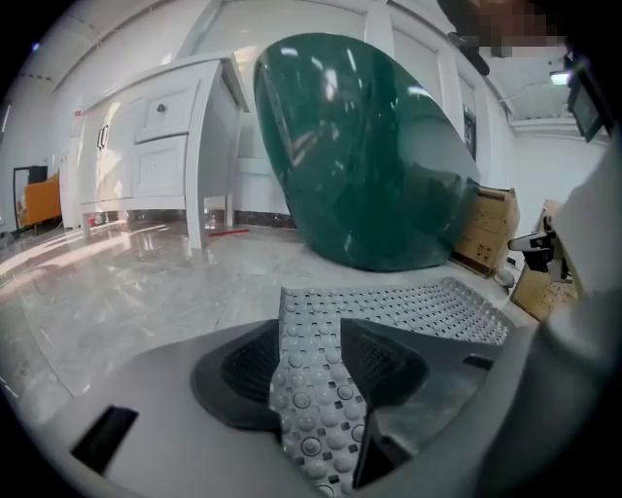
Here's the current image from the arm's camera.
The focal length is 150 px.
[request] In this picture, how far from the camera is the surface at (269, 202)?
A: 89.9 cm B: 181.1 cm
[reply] A
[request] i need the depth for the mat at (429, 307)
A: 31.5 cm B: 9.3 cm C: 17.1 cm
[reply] A
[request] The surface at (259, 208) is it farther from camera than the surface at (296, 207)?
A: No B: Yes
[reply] B
